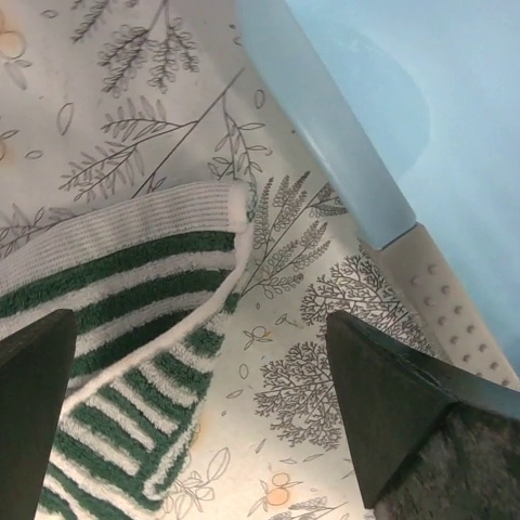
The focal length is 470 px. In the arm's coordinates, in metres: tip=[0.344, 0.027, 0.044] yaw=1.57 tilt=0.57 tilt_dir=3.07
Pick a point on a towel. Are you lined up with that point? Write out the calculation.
Towel: at (139, 264)
Going straight down, the gripper lands at: (197, 286)
Offset right in the image ≈ -0.022 m
Offset up in the image ≈ 0.007 m
Image right, in the arm's axes = (cos(yaw), sin(yaw)) = (cos(1.57), sin(1.57)) = (0.001, 1.000)
Image up, in the arm's axes = (-sin(yaw), cos(yaw)) = (-1.000, 0.001)
Move = offset right * image right + offset up * image up = -0.022 * (0.001, 1.000) + 0.007 * (-1.000, 0.001) = (-0.007, -0.022) m
New position = tip + move = (0.344, 0.027) + (-0.007, -0.022) = (0.337, 0.005) m
Distance to move = sqrt((-0.007)^2 + (-0.022)^2) = 0.023 m
Lined up (within 0.02 m)? 0.023 >= 0.02, so no
